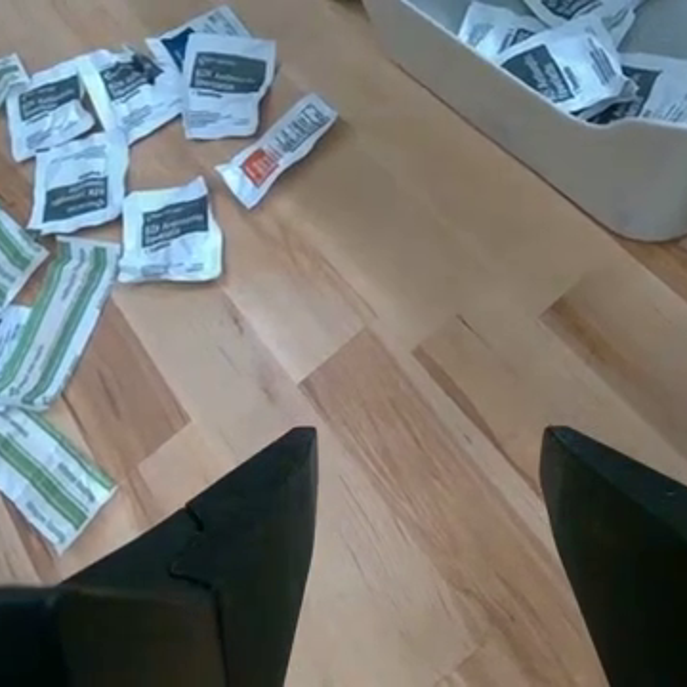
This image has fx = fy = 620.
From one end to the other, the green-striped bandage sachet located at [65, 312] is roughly 8.4 centimeters.
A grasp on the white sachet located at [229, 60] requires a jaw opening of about 4.3 centimeters.
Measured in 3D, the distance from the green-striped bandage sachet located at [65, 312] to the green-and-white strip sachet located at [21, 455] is 6.8 centimeters.
